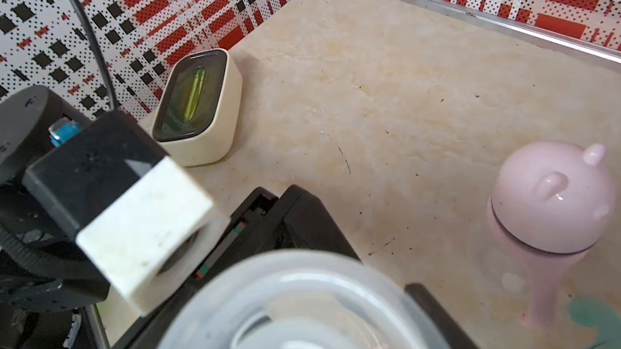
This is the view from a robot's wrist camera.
the pink cap at (552, 197) from gripper fingertips:
194 millimetres.
